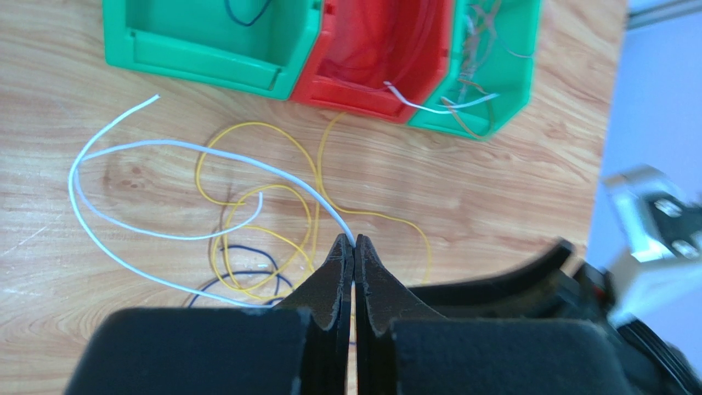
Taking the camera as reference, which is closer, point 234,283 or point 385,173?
point 234,283

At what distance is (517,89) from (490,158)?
0.373 ft

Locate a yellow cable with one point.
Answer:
(282, 131)

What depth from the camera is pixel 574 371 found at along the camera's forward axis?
0.098 feet

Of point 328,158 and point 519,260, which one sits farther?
point 519,260

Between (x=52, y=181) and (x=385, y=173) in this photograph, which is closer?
(x=52, y=181)

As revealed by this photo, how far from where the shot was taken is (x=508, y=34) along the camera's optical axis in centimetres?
37.9

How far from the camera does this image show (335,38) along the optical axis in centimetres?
32.8

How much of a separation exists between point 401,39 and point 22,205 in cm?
31.9

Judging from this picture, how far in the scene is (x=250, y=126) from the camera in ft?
0.977

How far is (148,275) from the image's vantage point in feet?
0.880

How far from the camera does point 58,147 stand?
23.3cm

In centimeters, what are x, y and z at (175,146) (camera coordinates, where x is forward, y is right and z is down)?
(27.0, -13.7, -4.2)

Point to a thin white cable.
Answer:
(165, 142)

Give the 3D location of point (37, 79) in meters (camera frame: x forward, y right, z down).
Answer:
(0.224, -0.203, -0.077)

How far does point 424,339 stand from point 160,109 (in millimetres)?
286

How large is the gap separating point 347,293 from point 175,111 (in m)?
0.242

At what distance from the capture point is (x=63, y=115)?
0.232m

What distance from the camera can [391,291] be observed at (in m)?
0.088
